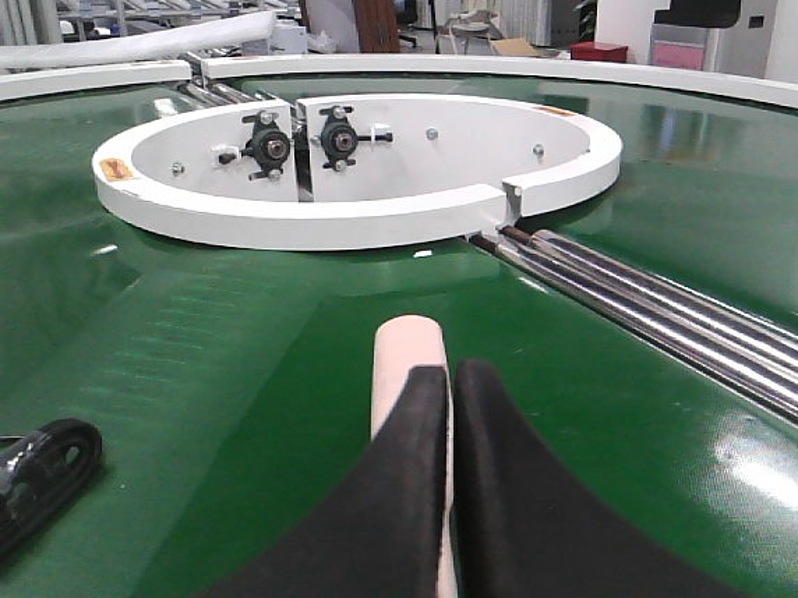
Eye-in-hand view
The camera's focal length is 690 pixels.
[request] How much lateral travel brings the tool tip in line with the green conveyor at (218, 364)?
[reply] Something like 5.8 inches left.
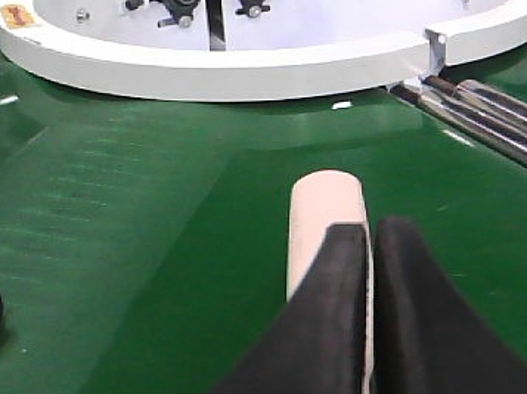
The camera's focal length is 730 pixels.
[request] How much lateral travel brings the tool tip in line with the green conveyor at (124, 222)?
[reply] Something like 5.8 inches left.
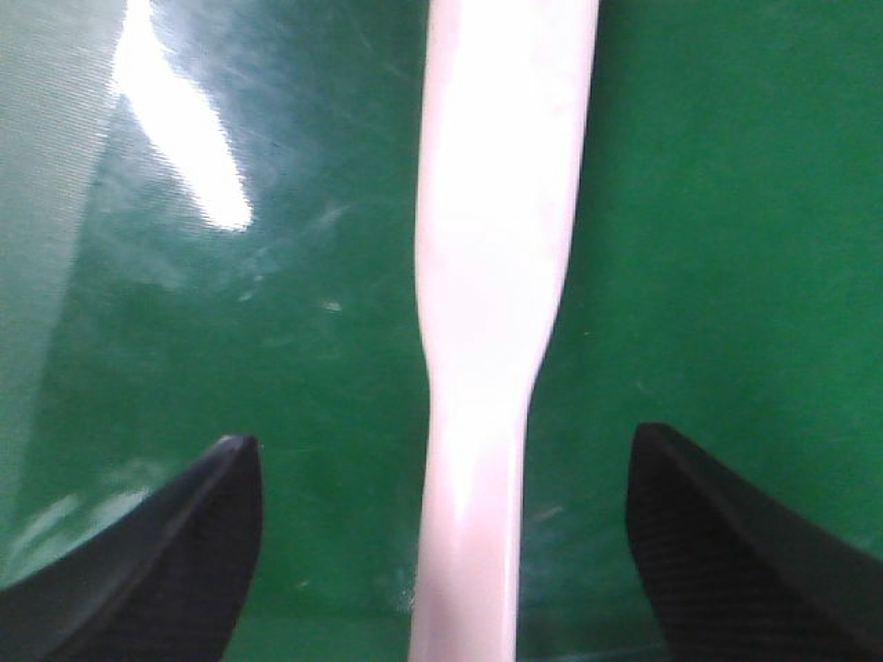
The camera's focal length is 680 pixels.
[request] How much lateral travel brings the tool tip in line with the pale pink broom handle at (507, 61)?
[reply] Something like 0.6 inches right.
